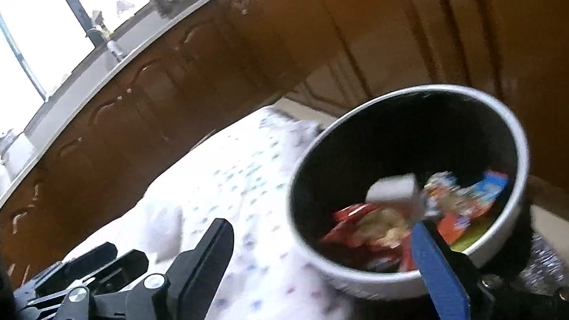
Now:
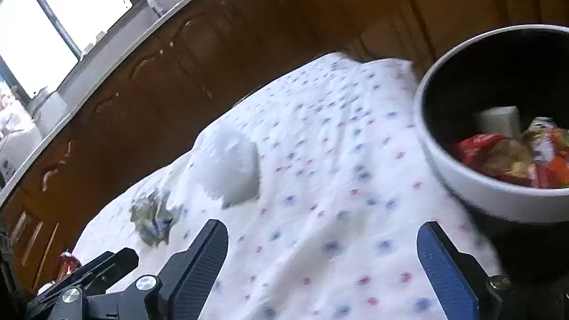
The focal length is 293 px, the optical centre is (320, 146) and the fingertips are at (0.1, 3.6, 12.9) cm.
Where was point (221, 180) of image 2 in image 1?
[151, 240]
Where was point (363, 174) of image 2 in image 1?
[249, 242]
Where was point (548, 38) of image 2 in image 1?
[434, 99]
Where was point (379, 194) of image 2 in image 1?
[257, 261]
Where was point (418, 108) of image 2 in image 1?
[288, 196]
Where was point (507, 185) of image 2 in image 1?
[356, 273]
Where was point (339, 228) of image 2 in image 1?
[228, 286]
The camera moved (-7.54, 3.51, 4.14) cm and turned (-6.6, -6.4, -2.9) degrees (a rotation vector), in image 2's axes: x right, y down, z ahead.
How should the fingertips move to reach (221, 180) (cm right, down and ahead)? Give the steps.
Same point in image 1: (151, 240)
Lens distortion: too large to triangulate
Estimated depth ≈ 30.0 cm
Right of the camera ≈ -10.6 cm
Down from the camera ≈ 3.7 cm
Offset = (right, down, depth) - fingertips = (-10.6, 3.7, 30.0) - (0.1, 3.6, 12.9) = (-10.7, 0.1, 17.1) cm
Between the fingers? no
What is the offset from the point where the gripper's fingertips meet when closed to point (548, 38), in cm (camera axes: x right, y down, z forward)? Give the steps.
Same point in image 1: (434, 99)
Lens distortion: too large to triangulate
Estimated depth ≈ 20.3 cm
Right of the camera ≈ 22.0 cm
Down from the camera ≈ -10.4 cm
Offset = (right, down, depth) - fingertips = (22.0, -10.4, 20.3) - (0.1, 3.6, 12.9) = (21.9, -14.0, 7.4) cm
Between the fingers? no
